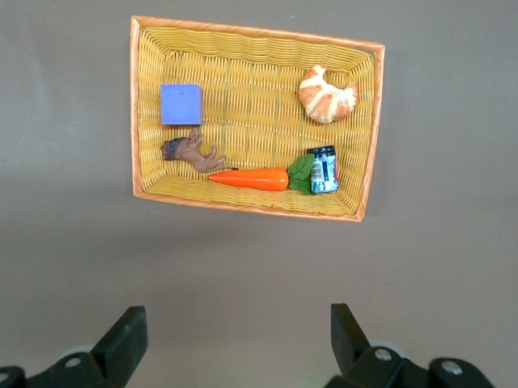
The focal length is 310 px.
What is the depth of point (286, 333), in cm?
62.6
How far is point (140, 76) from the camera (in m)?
0.49
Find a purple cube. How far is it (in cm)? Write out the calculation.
Location: (182, 99)
Edge pixels: (161, 104), (202, 104)
Apparent size = 202 - 161 = 41 px
Real size ≈ 6.5 cm
Distance = focal length × real size / apparent size = 310 × 6.5 / 41 = 49.1 cm
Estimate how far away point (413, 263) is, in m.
0.60
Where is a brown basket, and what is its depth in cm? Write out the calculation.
Location: (248, 69)
Edge pixels: (131, 107), (377, 133)
Apparent size = √((377 - 131)² + (133 - 107)²) = 247 px
Real size ≈ 39.3 cm
Distance = focal length × real size / apparent size = 310 × 39.3 / 247 = 49.3 cm
